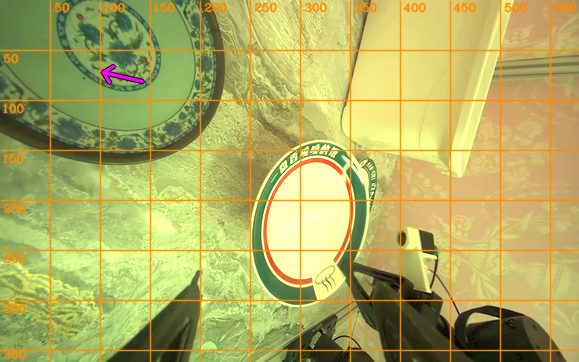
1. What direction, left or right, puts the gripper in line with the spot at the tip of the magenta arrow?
left
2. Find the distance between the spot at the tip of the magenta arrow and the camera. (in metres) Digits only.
0.138
